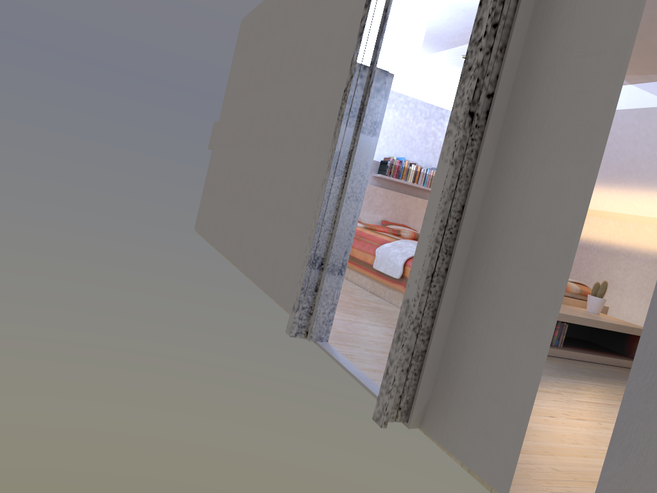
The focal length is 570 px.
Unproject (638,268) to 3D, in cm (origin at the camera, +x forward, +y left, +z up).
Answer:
(606, -330, -24)

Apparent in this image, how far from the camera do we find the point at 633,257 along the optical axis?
20.1 ft

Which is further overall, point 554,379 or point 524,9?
point 554,379

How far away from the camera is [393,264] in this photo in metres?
4.43

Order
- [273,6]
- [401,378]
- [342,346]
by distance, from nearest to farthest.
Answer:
[401,378], [342,346], [273,6]

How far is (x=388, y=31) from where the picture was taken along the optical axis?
102 inches

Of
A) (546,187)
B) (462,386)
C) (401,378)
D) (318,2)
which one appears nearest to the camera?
(546,187)

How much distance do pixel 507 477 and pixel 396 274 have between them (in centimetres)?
284

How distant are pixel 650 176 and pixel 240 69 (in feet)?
14.0

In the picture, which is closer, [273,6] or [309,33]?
[309,33]

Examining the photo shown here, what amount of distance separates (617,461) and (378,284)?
3129 millimetres

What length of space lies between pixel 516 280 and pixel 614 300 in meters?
5.31

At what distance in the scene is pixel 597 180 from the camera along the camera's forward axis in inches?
250

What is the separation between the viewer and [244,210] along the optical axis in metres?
4.62

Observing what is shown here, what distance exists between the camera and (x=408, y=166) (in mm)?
7176

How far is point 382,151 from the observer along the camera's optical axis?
7221 mm

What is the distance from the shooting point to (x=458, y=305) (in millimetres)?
1871

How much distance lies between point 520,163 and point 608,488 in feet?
3.23

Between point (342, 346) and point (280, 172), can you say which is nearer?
point (342, 346)

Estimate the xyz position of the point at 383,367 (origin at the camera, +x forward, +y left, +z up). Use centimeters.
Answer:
(254, -25, -54)

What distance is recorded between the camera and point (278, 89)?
14.4ft

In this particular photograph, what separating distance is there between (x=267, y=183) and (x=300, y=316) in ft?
5.53

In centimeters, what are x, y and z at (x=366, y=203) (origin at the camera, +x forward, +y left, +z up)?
(714, -47, 54)
